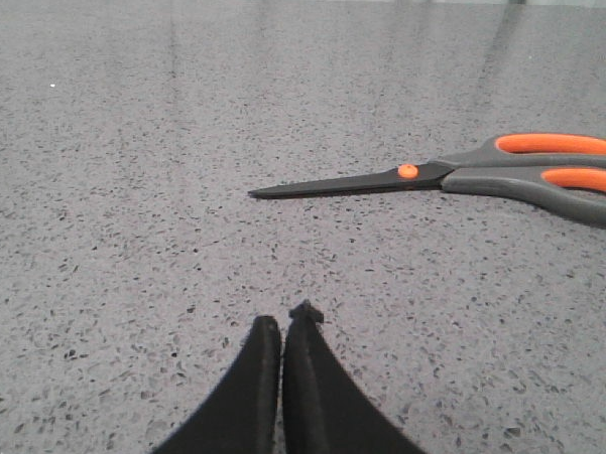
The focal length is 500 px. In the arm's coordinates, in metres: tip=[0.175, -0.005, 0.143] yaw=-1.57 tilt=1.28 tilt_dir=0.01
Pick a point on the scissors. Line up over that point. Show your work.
Scissors: pixel (530, 167)
Where the gripper would land: (277, 444)
Offset right in the image ≈ 0.127 m
Offset up in the image ≈ 0.145 m
Image right, in the arm's axes = (cos(yaw), sin(yaw)) = (cos(-1.57), sin(-1.57)) = (0.001, -1.000)
Image up, in the arm's axes = (-sin(yaw), cos(yaw)) = (1.000, 0.001)
Move = offset right × image right + offset up × image up = 0.127 × (0.001, -1.000) + 0.145 × (1.000, 0.001) = (0.145, -0.127) m
Goal = tip + move = (0.175, -0.005) + (0.145, -0.127) = (0.320, -0.132) m
Distance to move = √(0.145² + (-0.127)²) = 0.193 m
Lined up before the move (within 0.02 m)? 0.193 ≥ 0.02, so no
